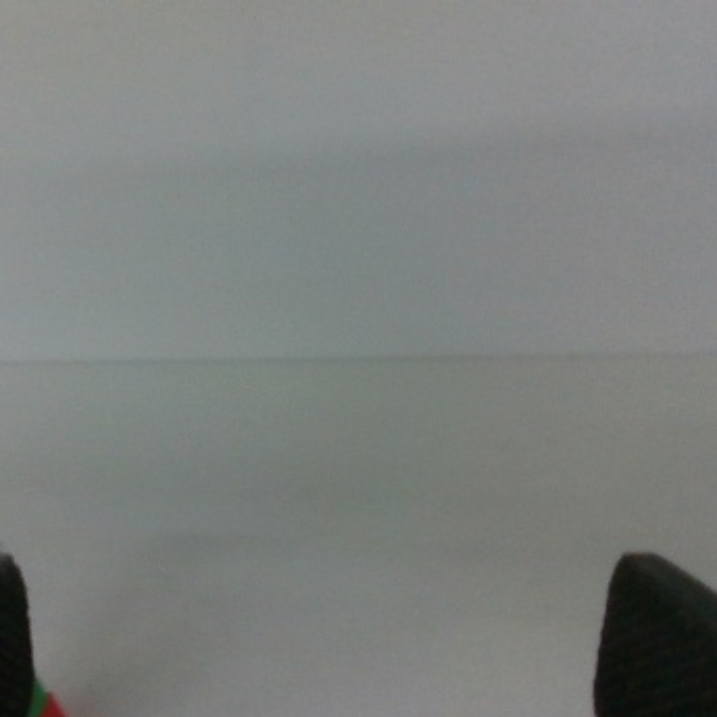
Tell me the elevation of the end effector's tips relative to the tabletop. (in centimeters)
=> 34 cm
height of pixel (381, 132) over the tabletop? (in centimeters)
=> 18 cm
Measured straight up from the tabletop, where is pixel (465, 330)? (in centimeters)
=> 3 cm
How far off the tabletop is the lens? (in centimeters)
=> 44 cm
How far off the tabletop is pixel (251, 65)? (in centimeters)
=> 23 cm
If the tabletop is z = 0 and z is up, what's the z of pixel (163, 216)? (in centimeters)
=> 13 cm
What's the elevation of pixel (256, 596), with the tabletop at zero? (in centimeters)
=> 0 cm
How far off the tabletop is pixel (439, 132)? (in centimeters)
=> 18 cm
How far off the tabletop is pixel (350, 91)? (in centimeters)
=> 21 cm
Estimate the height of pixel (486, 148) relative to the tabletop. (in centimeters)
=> 17 cm
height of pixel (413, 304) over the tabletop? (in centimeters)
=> 5 cm
